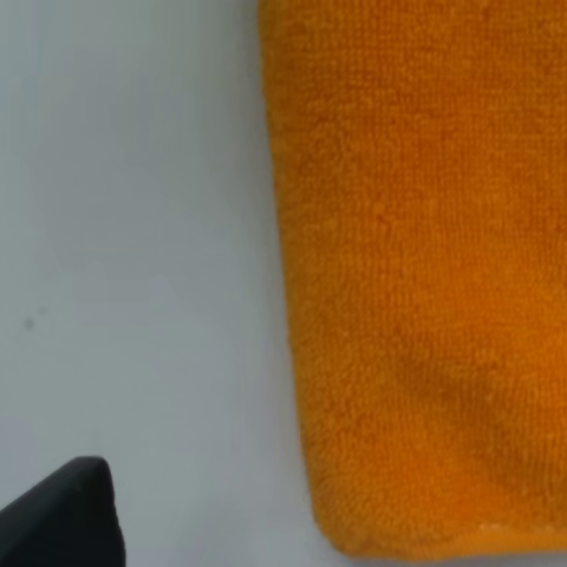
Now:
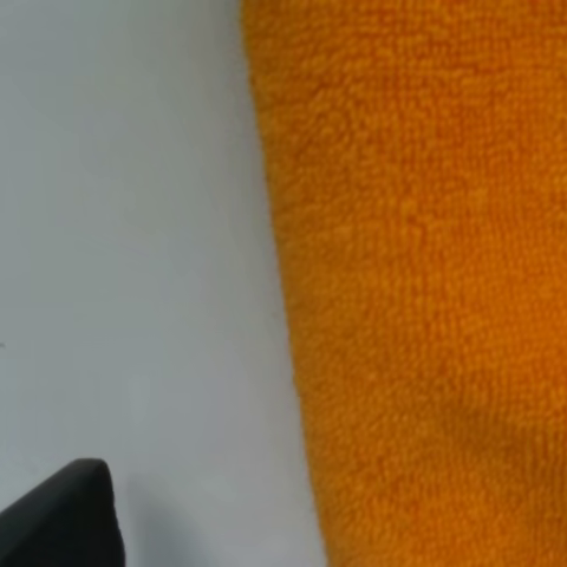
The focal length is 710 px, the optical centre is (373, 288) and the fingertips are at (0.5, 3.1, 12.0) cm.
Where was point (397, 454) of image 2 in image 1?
[361, 397]
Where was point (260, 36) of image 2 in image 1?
[277, 83]
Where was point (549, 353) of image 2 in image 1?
[477, 322]
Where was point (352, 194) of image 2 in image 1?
[338, 197]
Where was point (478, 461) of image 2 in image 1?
[422, 405]
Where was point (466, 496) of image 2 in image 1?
[412, 433]
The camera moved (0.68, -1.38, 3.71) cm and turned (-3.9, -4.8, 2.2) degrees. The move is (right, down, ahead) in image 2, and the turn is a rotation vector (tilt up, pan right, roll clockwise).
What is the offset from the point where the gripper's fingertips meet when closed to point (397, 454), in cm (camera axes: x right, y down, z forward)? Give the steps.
Match in image 1: (361, 397)
Lens distortion: small
Corrected for the turn = (361, 397) rotated by (3.9, 4.8, -2.2) degrees = (424, 347)
Parallax in y = 347 − 454 = -107 px
Pixels from centre = 347 − 288 = 59 px
Depth = (focal length × move down − pixels from centre × move ahead) / parallax = (710 × (-1.38) − 59 × 3.71) / (-107) = (-979.8 − 218.89) / (-107) = -1198.69 / (-107) = 11.2 cm
Right of the camera = (x − centre x) × depth / focal length = (397 − 373) × 11.2 / 710 = 0.4 cm
Down from the camera = (y − centre y) × depth / focal length = (454 − 288) × 11.2 / 710 = 2.6 cm
From the fingertips = (right, down, depth) − fingertips = (0.4, 2.6, 11.2) − (0.5, 3.1, 12.0) = (-0.1, -0.5, -0.8) cm
If I closed now, would that point be between the fingertips? yes
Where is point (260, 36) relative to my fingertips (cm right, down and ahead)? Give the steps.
Match in image 1: (277, 83)
Lens distortion: small
Corrected for the turn = (277, 83) rotated by (3.9, 4.8, -2.2) degrees = (327, 34)
Parallax in x = 327 − 260 = 67 px
Pixels from centre = 327 − 373 = -46 px
Depth = (focal length × move right − pixels from centre × move ahead) / parallax = (710 × 0.68 − (-46) × 3.71) / 67 = (482.8 − (-170.66)) / 67 = 653.46 / 67 = 9.8 cm
Right of the camera = (x − centre x) × depth / focal length = (260 − 373) × 9.8 / 710 = -1.6 cm
Down from the camera = (y − centre y) × depth / focal length = (36 − 288) × 9.8 / 710 = -3.5 cm
From the fingertips = (right, down, depth) − fingertips = (-1.6, -3.5, 9.8) − (0.5, 3.1, 12.0) = (-2.1, -6.6, -2.2) cm
If I closed now, would that point be between the fingertips? no
